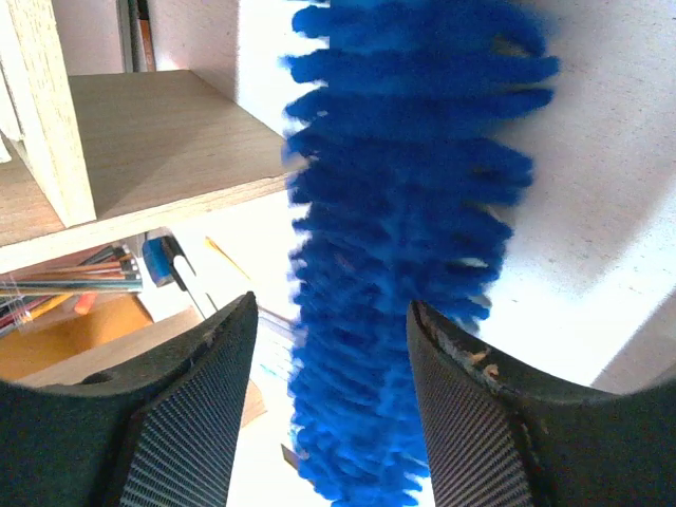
### point (641, 37) further than 6 cm from cam
(a) No
(b) Yes
(b) Yes

### Measure the straight-line distance from point (669, 324) to point (538, 205).
(a) 2.5 cm
(b) 5.5 cm
(c) 1.2 cm
(b) 5.5 cm

### Estimate the camera's range to point (538, 205).
(a) 6.1 cm
(b) 9.5 cm
(c) 14.9 cm
(d) 3.9 cm
(c) 14.9 cm

### depth of point (672, 296)
(a) 8.9 cm
(b) 12.8 cm
(b) 12.8 cm

### Which of point (669, 324) and point (179, 429) is at the greater distance from the camera?
(a) point (669, 324)
(b) point (179, 429)
(a) point (669, 324)

### what depth is point (551, 47) at
(a) 6.0 cm
(b) 13.0 cm
(b) 13.0 cm

### From where this photo was taken, how far away is point (399, 308)?
(a) 17.1 cm
(b) 11.5 cm
(c) 25.4 cm
(a) 17.1 cm

